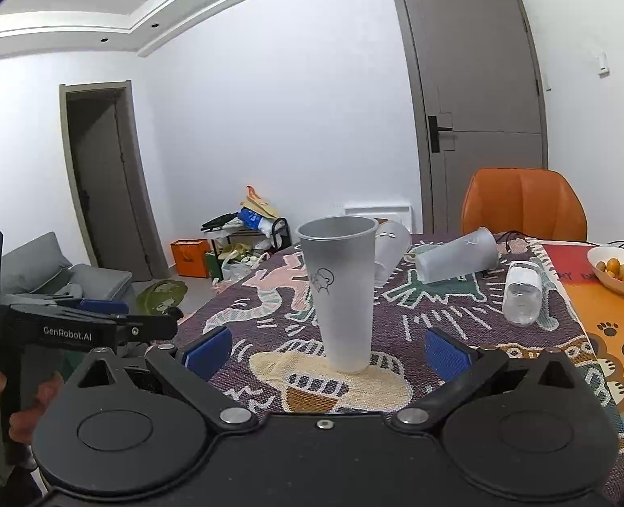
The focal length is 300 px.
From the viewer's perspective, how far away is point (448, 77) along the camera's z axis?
57.75 inches

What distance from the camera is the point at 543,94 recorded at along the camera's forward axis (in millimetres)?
1232

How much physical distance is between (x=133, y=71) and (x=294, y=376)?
3.158 m

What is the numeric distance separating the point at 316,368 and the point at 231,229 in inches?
78.40

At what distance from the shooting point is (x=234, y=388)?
34.6 centimetres

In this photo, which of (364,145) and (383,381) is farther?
(364,145)

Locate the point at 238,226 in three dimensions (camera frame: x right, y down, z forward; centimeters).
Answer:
(-55.0, -20.2, 221.8)

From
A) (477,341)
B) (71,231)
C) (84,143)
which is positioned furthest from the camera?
(84,143)

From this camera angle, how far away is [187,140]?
233.4 cm

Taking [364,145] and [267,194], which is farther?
[267,194]

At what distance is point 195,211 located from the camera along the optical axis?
2567 mm

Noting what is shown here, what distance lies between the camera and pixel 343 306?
1.000ft

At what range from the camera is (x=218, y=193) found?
2412mm

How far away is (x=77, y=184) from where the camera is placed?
2.439 m

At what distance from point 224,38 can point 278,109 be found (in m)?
0.838

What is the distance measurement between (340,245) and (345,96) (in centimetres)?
181.6

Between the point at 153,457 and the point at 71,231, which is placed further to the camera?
the point at 71,231

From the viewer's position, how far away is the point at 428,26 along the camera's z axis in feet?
4.509

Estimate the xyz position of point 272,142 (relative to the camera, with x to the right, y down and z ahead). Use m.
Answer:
(-0.289, -0.805, 2.079)

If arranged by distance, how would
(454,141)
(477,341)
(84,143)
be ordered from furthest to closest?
(84,143) > (454,141) > (477,341)

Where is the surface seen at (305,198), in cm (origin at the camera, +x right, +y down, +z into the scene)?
(-4.5, -39.3, 214.2)

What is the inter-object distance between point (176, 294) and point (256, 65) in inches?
76.40

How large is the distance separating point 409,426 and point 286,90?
86.35 inches
